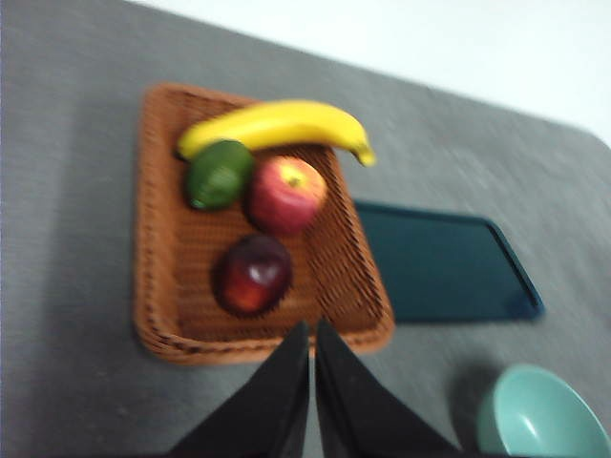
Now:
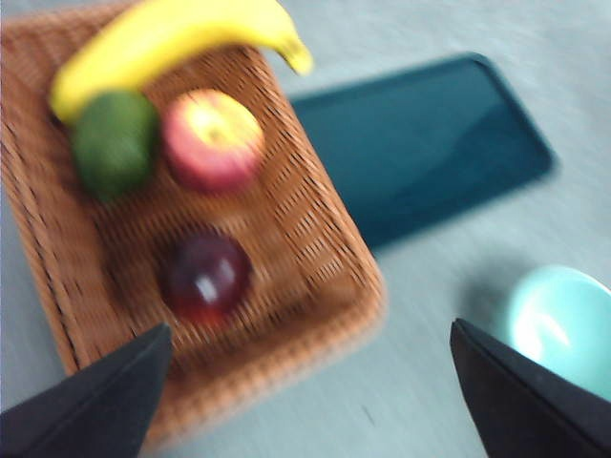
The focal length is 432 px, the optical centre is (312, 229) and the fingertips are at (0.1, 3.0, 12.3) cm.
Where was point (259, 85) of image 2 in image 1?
[329, 172]
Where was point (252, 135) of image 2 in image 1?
[320, 192]
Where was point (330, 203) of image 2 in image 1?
[365, 256]
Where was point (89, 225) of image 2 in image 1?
[177, 223]
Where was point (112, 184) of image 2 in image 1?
[209, 195]
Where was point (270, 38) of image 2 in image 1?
[348, 141]
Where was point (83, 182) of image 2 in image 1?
[188, 191]
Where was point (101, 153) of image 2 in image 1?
[211, 171]
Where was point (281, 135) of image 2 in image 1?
[336, 206]
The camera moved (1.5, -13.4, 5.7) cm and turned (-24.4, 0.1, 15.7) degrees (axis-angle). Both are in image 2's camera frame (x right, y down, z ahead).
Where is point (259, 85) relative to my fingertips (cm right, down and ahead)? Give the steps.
Match in image 1: (329, 172)
Lens distortion: small
With the camera's turn undone = (329, 172) rotated by (24.4, -0.1, -15.7) degrees = (284, -40)
Disparity in y = -40 - 85 = -125 px
Pixels from centre = -40 - 229 = -269 px
Depth = (focal length * move down - pixels from centre * move ahead) / disparity = (432 * (-13.4) - (-269) * 5.7) / (-125) = (-5788.8 - (-1533.3)) / (-125) = -4255.5 / (-125) = 34.0 cm
Right of the camera = (x - centre x) * depth / focal length = (259 - 312) * 34.0 / 432 = -4.2 cm
Down from the camera = (y - centre y) * depth / focal length = (85 - 229) * 34.0 / 432 = -11.3 cm
Offset = (right, down, depth) - fingertips = (-4.2, -11.3, 34.0) - (0.1, 3.0, 12.3) = (-4.3, -14.3, 21.7) cm
Between the fingers? no
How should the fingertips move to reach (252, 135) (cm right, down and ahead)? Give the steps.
Match in image 1: (320, 192)
Lens distortion: small
With the camera's turn undone = (320, 192) rotated by (24.4, -0.1, -15.7) degrees = (281, -12)
Disparity in y = -12 - 135 = -147 px
Pixels from centre = -12 - 229 = -241 px
Depth = (focal length * move down - pixels from centre * move ahead) / disparity = (432 * (-13.4) - (-241) * 5.7) / (-147) = (-5788.8 - (-1373.7)) / (-147) = -4415.1 / (-147) = 30.0 cm
Right of the camera = (x - centre x) * depth / focal length = (252 - 312) * 30.0 / 432 = -4.2 cm
Down from the camera = (y - centre y) * depth / focal length = (135 - 229) * 30.0 / 432 = -6.5 cm
Offset = (right, down, depth) - fingertips = (-4.2, -6.5, 30.0) - (0.1, 3.0, 12.3) = (-4.3, -9.5, 17.7) cm
Between the fingers? no
